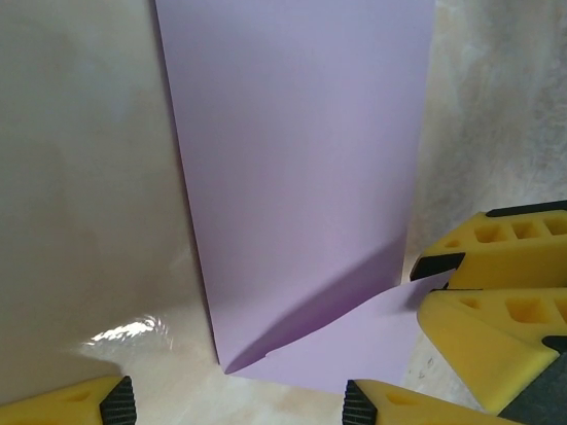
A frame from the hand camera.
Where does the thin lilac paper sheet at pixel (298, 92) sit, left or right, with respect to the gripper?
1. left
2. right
2
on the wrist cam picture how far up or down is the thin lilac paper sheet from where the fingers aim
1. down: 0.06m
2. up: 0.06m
2
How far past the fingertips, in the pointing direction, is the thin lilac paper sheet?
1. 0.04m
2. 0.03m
1
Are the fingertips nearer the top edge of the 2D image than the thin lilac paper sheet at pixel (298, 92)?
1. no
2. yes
1
